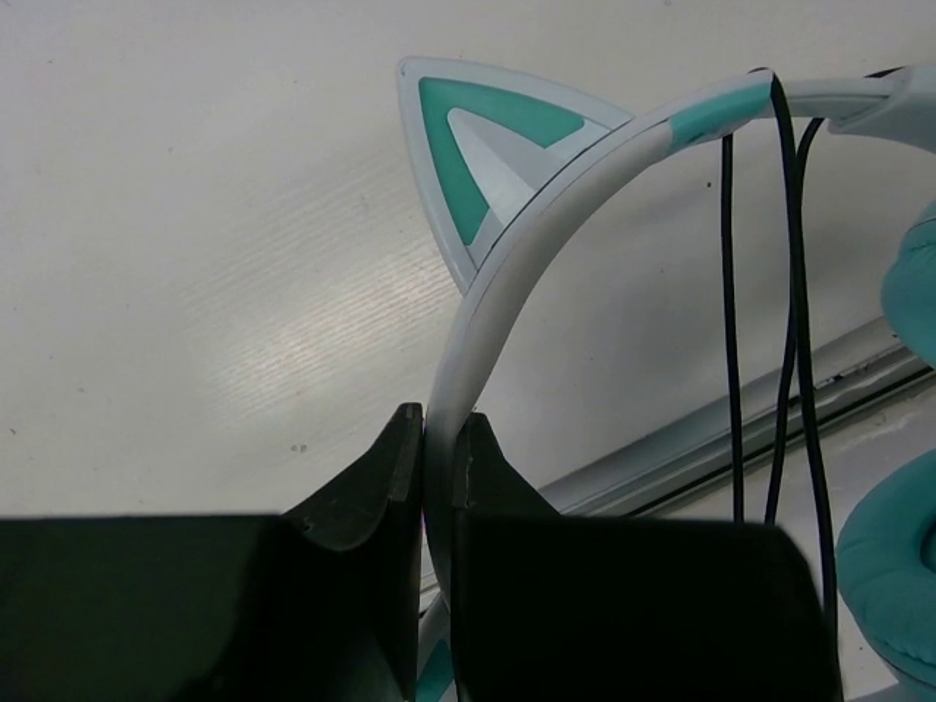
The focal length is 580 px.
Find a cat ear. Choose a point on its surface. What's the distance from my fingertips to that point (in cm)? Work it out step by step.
Where the fingertips would meet: pixel (444, 420), depth ≈ 14.9 cm
Cat ear: pixel (492, 132), depth ≈ 12.6 cm
Ahead = object depth - fingertip depth = 12.6 - 14.9 = -2.3 cm
Right of the fingertips ≈ 1.1 cm
Down from the fingertips ≈ -6.6 cm
Distance = √(ahead² + right² + down²) = √((-2.3)² + 1.1² + (-6.6)²) = 7.1 cm
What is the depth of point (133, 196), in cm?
31.5
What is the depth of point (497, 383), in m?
0.316
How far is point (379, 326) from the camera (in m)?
0.316
